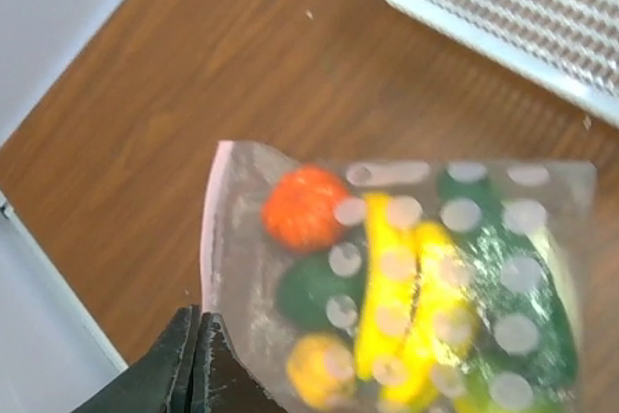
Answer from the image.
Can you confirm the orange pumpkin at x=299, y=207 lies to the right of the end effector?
Yes.

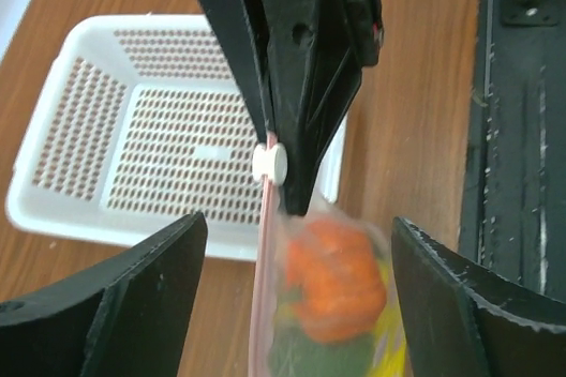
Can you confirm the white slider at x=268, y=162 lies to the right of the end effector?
No.

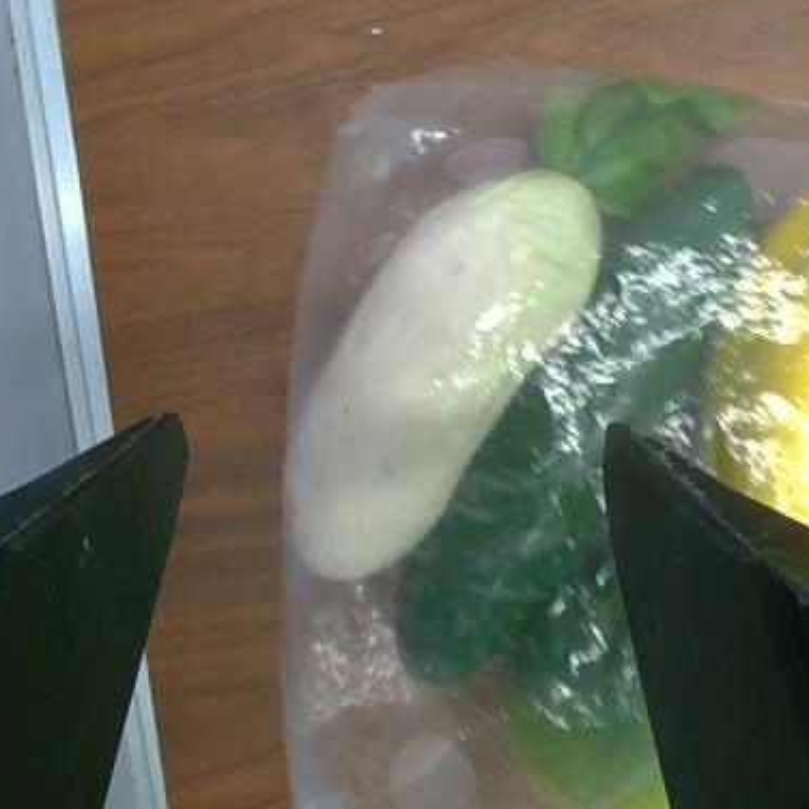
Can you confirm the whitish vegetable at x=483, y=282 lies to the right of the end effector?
Yes.

